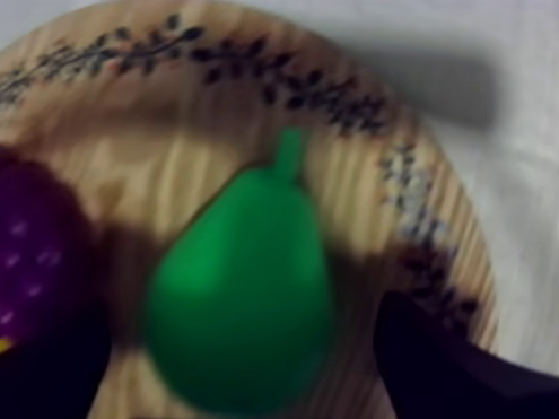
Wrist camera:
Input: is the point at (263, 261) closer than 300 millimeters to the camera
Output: yes
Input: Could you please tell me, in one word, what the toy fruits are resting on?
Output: Plate
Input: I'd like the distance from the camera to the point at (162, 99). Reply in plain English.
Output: Roughly 166 millimeters.
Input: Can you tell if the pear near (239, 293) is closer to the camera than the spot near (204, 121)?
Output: yes
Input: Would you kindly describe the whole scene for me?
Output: A green toy pear sits on a round, wood-patterned plate with a leafy border, and a bumpy purple item that looks like toy grapes is partly visible at the left. The plate rests on a pale surface, and dark gripper fingers show at the lower corners. The picture is rather blurry.
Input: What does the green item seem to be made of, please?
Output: It seems to be made of plastic.
